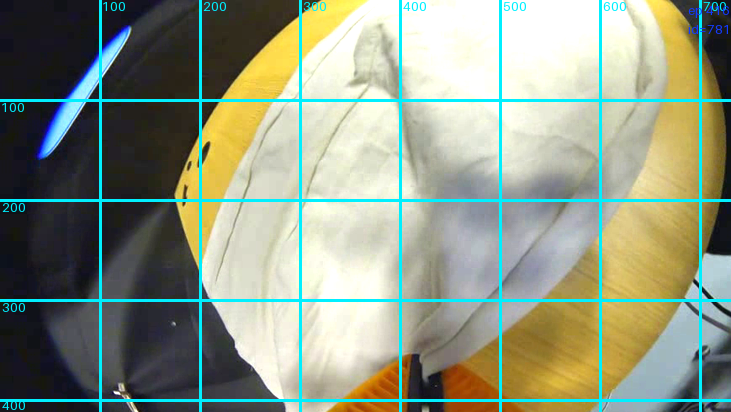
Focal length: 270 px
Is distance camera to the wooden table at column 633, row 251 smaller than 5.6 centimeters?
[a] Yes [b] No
[b] No

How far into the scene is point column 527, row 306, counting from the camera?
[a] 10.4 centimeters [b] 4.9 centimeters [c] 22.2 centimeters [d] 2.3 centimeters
[a] 10.4 centimeters

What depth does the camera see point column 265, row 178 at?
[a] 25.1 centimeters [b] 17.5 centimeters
[a] 25.1 centimeters

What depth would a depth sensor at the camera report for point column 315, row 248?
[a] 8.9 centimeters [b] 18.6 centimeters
[b] 18.6 centimeters

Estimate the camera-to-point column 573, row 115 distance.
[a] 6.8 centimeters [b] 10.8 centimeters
[b] 10.8 centimeters

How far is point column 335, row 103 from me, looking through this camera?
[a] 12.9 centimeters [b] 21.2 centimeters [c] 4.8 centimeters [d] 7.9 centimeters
[b] 21.2 centimeters

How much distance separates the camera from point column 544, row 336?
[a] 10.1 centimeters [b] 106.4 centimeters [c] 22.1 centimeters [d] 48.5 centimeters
[a] 10.1 centimeters

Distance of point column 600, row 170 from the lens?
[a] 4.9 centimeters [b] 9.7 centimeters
[b] 9.7 centimeters

